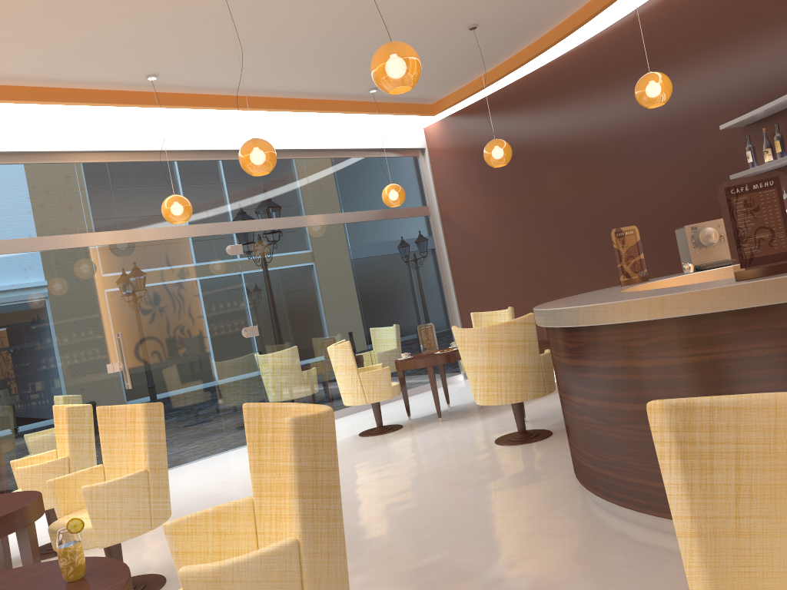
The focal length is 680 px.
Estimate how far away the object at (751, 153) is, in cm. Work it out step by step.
Edges: (746, 136), (754, 167)
True span ≈ 27.2 cm
Span in pixels = √((754 - 746)² + (167 - 136)²) = 32 px
Distance from the camera = focal length · true span / span in pixels = 680 · 27.2 / 32 = 578.0 cm
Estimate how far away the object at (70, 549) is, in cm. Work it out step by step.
Edges: (70, 519), (72, 581)
True span ≈ 17.9 cm
Span in pixels = √((72 - 70)² + (581 - 519)²) = 62 px
Distance from the camera = focal length · true span / span in pixels = 680 · 17.9 / 62 = 196.3 cm
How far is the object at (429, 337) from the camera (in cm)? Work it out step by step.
Edges: (425, 323), (430, 350)
True span ≈ 30.7 cm
Span in pixels = √((430 - 425)² + (350 - 323)²) = 27 px
Distance from the camera = focal length · true span / span in pixels = 680 · 30.7 / 27 = 773.2 cm
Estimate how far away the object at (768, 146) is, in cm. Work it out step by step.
Edges: (764, 128), (770, 161)
True span ≈ 28.4 cm
Span in pixels = √((770 - 764)² + (161 - 128)²) = 34 px
Distance from the camera = focal length · true span / span in pixels = 680 · 28.4 / 34 = 568.0 cm
